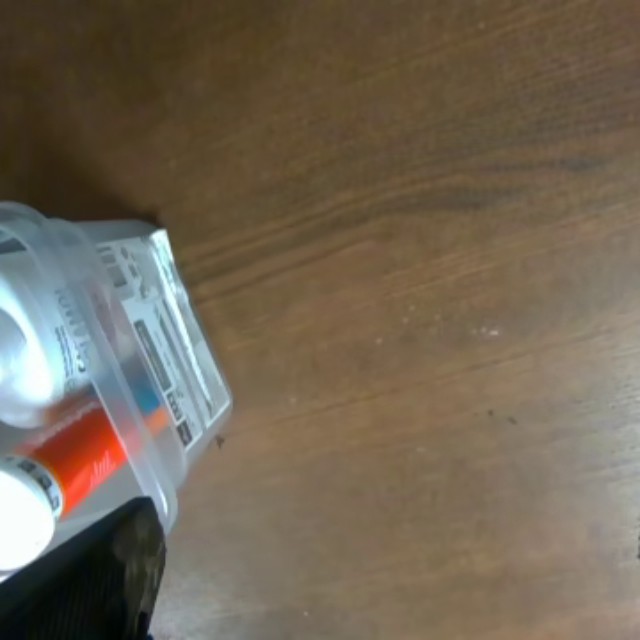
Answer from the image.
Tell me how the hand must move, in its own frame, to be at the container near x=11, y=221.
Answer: 11.9 centimetres left; 2.3 centimetres up; 10.8 centimetres forward
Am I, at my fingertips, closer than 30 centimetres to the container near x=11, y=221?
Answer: Yes
